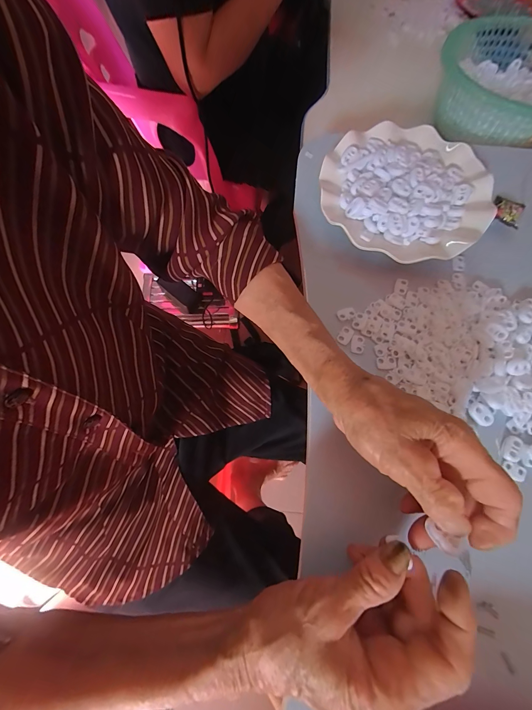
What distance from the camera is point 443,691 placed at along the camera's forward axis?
14.0cm

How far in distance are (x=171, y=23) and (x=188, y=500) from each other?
2.474 feet

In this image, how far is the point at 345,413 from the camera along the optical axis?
7.37 inches

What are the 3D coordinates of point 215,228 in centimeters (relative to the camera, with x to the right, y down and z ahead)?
(-4.7, -11.7, 27.1)

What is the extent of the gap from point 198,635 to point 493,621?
0.675ft

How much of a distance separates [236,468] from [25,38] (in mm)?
816

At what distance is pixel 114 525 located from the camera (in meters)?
0.34

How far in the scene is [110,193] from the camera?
203mm

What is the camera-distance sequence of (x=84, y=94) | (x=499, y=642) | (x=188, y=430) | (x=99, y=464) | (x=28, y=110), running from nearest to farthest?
(x=28, y=110), (x=84, y=94), (x=499, y=642), (x=99, y=464), (x=188, y=430)

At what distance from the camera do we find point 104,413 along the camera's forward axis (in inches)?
10.00

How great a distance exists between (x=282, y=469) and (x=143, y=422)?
0.61 meters

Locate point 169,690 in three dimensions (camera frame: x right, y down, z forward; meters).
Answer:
(-0.055, 0.191, 0.167)

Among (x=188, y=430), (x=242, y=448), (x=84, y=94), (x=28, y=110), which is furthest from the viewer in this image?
(x=242, y=448)

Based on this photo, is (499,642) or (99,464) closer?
(499,642)

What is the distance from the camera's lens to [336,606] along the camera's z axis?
160 mm

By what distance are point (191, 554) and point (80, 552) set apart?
0.408ft

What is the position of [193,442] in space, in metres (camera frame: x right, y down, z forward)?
(-0.100, 0.121, 0.404)

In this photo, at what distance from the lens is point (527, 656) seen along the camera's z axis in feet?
0.66

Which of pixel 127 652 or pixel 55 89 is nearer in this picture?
pixel 55 89

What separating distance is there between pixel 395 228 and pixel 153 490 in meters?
0.41

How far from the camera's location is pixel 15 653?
19.5 centimetres

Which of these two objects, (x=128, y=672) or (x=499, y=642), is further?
(x=499, y=642)

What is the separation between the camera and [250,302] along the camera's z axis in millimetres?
260
